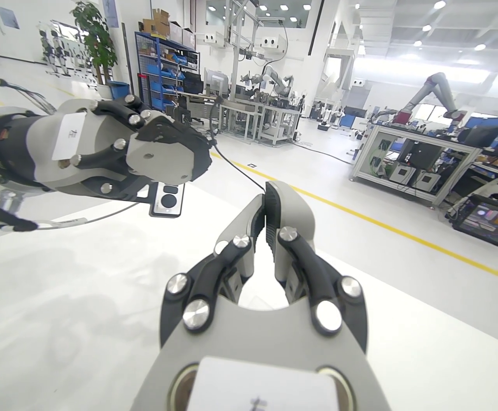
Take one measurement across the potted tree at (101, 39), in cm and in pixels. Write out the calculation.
Physical span ≈ 52.8 cm
Edge pixels: (86, 45), (110, 36)
Span in the image = √((110 - 86)² + (45 - 36)²) = 26 px
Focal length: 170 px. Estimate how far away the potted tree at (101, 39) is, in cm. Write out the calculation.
Distance from the camera = focal length · physical span / span in the image = 170 · 52.8 / 26 = 345.2 cm
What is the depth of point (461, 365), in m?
0.28
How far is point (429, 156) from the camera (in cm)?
262.0
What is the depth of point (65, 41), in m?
4.03
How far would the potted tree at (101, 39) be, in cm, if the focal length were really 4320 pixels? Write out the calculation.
Distance from the camera = focal length · physical span / span in the image = 4320 · 52.8 / 26 = 8772.9 cm
